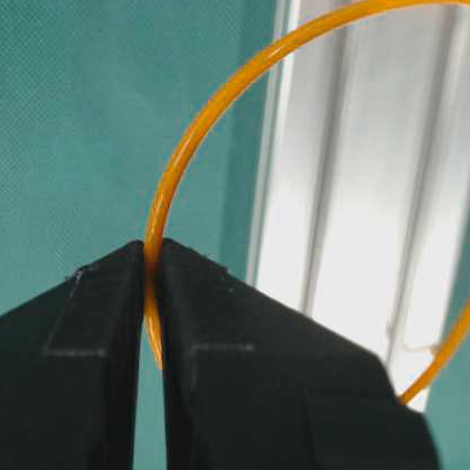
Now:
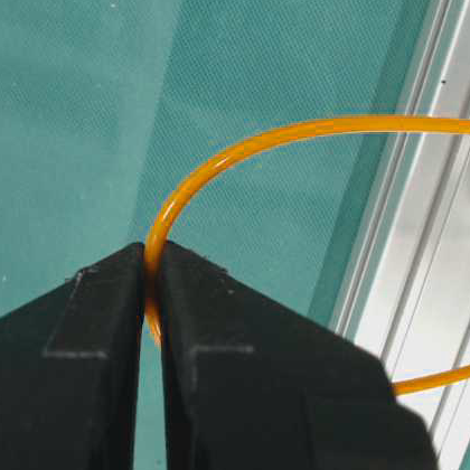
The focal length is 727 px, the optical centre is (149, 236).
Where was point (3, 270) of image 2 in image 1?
out of view
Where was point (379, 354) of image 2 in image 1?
[328, 55]
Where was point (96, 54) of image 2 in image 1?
out of view
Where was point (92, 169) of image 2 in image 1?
out of view
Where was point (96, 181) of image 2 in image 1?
out of view
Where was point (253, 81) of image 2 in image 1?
out of view
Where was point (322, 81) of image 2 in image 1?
out of view
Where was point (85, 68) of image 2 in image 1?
out of view
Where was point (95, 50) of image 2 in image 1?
out of view
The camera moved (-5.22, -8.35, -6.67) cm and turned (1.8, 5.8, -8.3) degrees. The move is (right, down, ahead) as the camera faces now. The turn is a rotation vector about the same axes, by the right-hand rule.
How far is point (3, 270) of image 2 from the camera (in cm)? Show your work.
Same point in image 1: out of view, so can't triangulate
Estimated depth ~ 28.9 cm
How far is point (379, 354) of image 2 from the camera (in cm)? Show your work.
Same point in image 1: (328, 55)
Lens distortion: small
Corrected for the turn = (328, 55) rotated by (-1.8, -5.8, 8.3) degrees = (273, 104)
Shift in y = 104 - 354 = -250 px
Pixels from centre = 104 - 236 = -132 px
Depth = (focal length * move down - pixels from centre * move ahead) / shift = (727 * (-8.35) - (-132) * (-6.67)) / (-250) = (-6070.45 - 880.44) / (-250) = -6950.89 / (-250) = 27.8 cm
